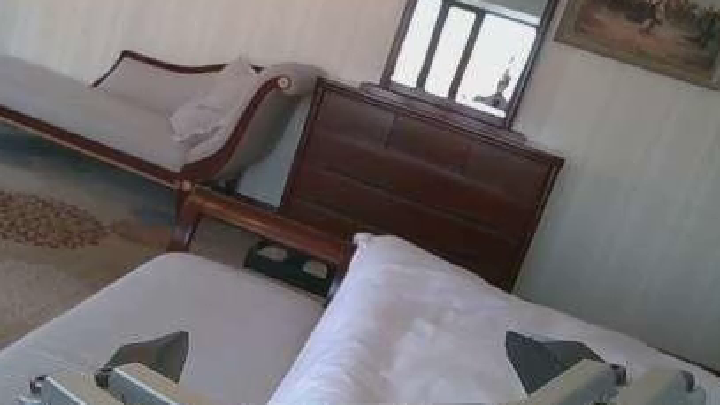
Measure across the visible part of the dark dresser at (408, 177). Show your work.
Physical size ~ 113.0 cm
Edges: (302, 142), (538, 221)
Size in pixels = sqrt((538 - 302)**2 + (221 - 142)**2) = 249 px
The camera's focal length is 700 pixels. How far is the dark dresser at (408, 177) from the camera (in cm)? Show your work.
Depth = focal length * physical size / size in pixels = 700 * 113.0 / 249 = 317.7 cm
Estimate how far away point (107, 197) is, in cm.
330.5
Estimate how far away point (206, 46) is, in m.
3.791
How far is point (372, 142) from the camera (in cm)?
320.9
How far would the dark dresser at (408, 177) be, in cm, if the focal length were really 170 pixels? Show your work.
Depth = focal length * physical size / size in pixels = 170 * 113.0 / 249 = 77.1 cm
